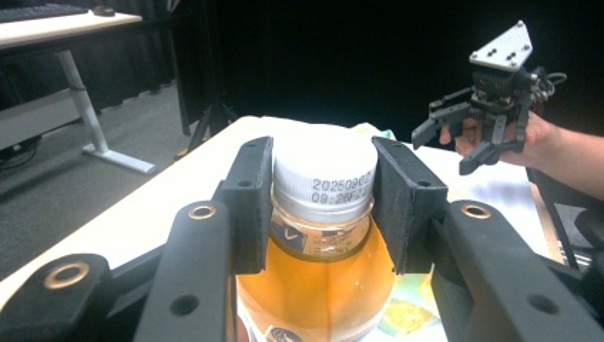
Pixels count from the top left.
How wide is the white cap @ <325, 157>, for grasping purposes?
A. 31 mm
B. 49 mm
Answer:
A
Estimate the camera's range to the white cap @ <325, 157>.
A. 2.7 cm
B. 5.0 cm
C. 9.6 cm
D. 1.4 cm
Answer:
C
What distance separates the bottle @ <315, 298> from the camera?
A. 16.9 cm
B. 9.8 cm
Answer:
B
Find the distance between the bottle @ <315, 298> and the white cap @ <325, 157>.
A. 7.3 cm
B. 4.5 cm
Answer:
B
